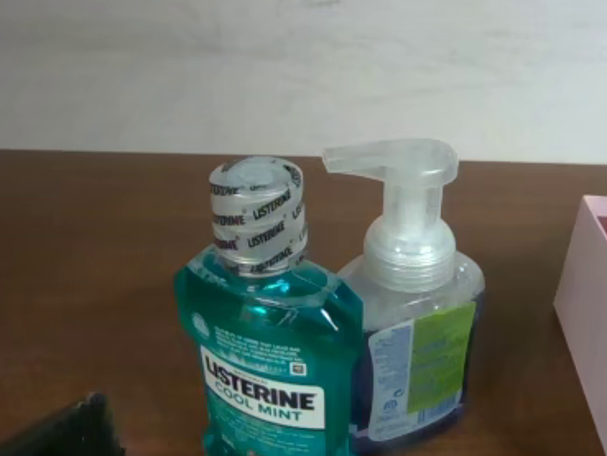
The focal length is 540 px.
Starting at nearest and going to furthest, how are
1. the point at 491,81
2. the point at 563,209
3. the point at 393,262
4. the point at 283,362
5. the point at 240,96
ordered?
the point at 283,362
the point at 393,262
the point at 563,209
the point at 491,81
the point at 240,96

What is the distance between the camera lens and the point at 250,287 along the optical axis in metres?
0.19

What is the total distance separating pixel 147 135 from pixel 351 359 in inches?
19.83

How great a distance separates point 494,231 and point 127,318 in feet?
1.02

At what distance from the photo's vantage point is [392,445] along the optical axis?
280 mm

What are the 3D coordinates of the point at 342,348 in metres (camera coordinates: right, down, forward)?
(0.015, 0.043, 0.193)

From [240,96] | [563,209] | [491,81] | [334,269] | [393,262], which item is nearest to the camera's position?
[393,262]

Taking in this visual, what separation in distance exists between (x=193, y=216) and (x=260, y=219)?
1.144ft

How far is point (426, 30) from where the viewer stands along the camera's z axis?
0.55m

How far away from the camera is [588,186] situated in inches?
21.20

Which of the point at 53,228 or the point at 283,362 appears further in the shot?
the point at 53,228

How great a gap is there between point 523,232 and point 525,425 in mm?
220

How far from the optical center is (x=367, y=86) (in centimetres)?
58.1

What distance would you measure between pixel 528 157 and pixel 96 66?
49.1 cm

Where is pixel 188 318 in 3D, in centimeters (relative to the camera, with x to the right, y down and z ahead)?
(-4.3, 3.5, 21.4)

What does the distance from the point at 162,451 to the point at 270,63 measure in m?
0.41

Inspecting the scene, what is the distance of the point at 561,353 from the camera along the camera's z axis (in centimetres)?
33.7

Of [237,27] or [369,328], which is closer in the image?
[369,328]

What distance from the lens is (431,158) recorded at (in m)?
0.21

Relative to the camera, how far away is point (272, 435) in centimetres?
22.3

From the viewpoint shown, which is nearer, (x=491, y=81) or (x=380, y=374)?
(x=380, y=374)

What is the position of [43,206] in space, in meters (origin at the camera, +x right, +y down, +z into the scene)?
(-0.243, -0.020, 0.545)

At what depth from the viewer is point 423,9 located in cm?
53.6
